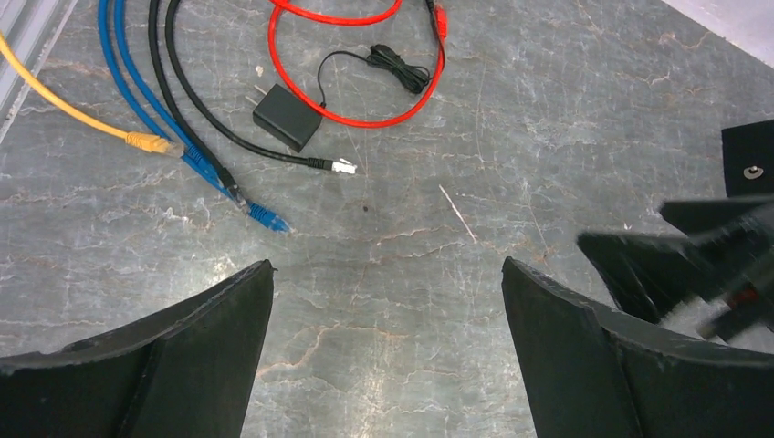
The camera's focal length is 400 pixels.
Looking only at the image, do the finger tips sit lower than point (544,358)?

No.

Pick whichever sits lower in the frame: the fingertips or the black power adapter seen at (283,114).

The fingertips.

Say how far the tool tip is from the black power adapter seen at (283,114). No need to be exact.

23 centimetres.

